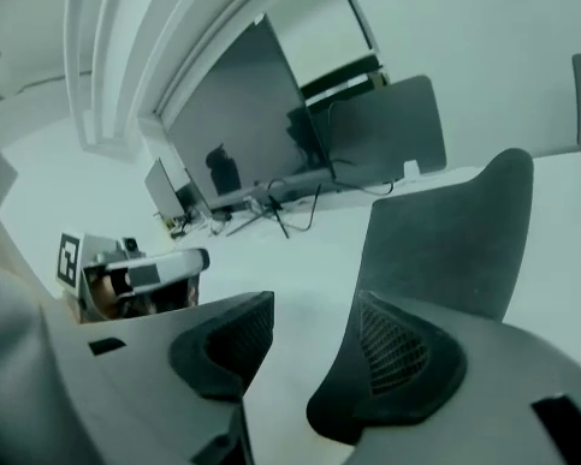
Prompt: I want the one farther from the camera, the mat seen at [454, 230] or the spot at [217, 151].
(1) the mat seen at [454, 230]
(2) the spot at [217, 151]
Response: 2

Prompt: I want the one farther from the camera, the spot at [178, 257] or the spot at [241, 209].
(1) the spot at [241, 209]
(2) the spot at [178, 257]
Response: 1

Prompt: I want the one farther from the camera, the spot at [351, 316] or the spot at [440, 171].
(1) the spot at [440, 171]
(2) the spot at [351, 316]
Response: 1

